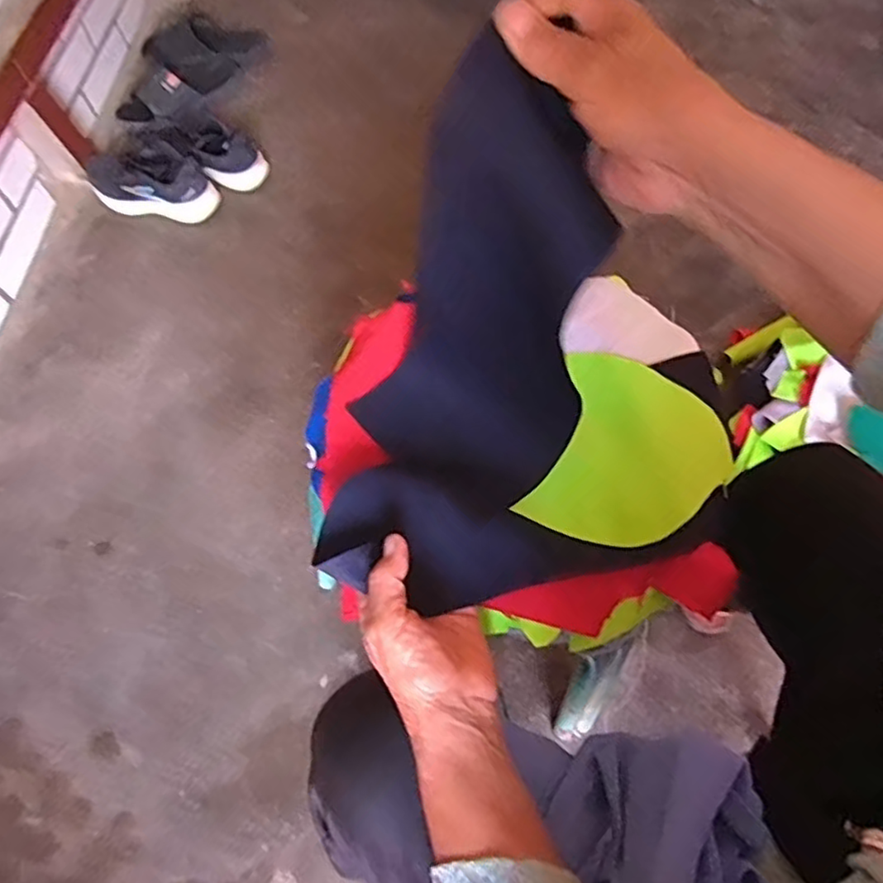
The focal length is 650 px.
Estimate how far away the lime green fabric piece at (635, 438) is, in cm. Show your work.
Edge pixels: (511, 508), (727, 436)
True size across the view ≈ 16.3 cm
Size in the image = √((727 − 511)² + (508 − 436)²) = 228 px
Distance from the camera = focal length × true size / size in the image = 650 × 16.3 / 228 = 46.5 cm
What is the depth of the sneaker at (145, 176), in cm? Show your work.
Edge pixels: (86, 176), (220, 195)
True size across the view ≈ 25.0 cm
Size in the image = √((220 − 86)² + (195 − 176)²) = 135 px
Distance from the camera = focal length × true size / size in the image = 650 × 25.0 / 135 = 120.4 cm
